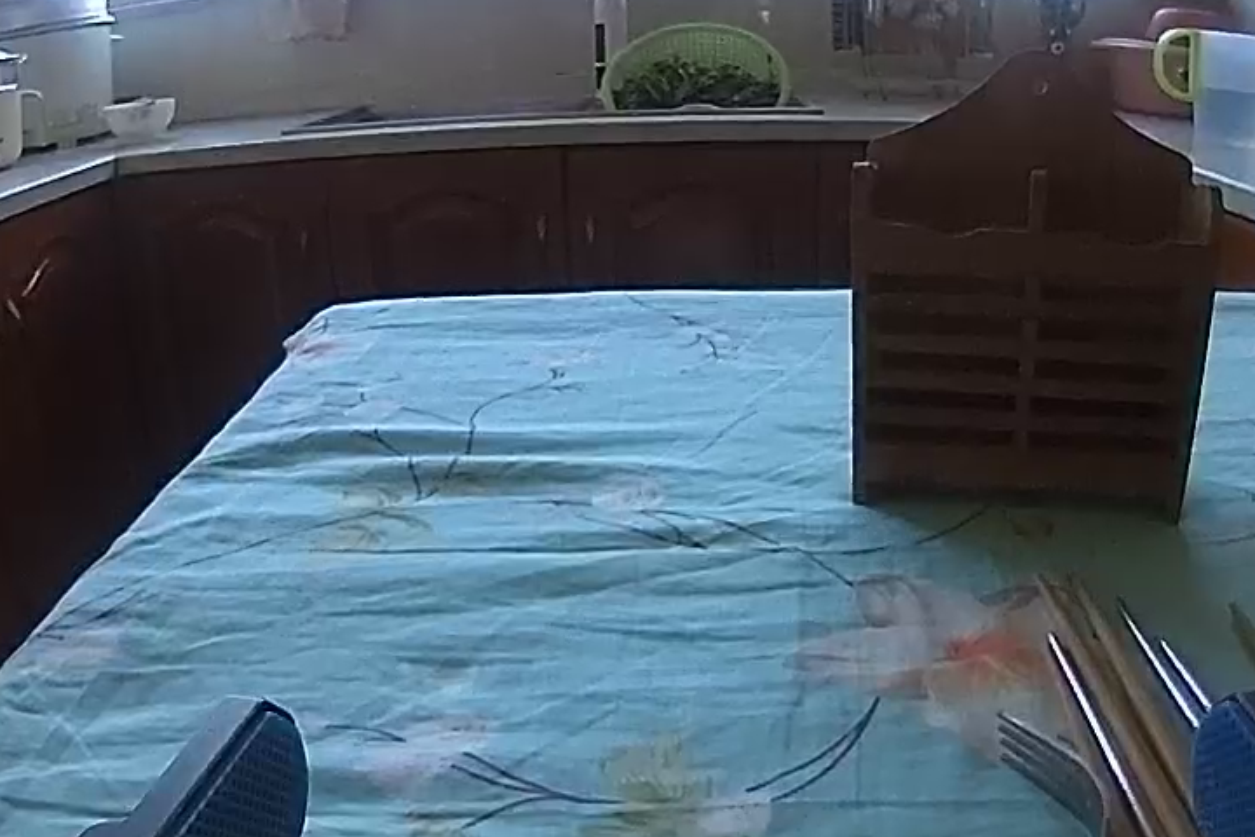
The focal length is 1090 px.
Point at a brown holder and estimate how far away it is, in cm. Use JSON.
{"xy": [1032, 250], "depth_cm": 43.6}
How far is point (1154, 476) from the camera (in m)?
0.46
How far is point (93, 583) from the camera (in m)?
0.38
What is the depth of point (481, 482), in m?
0.49
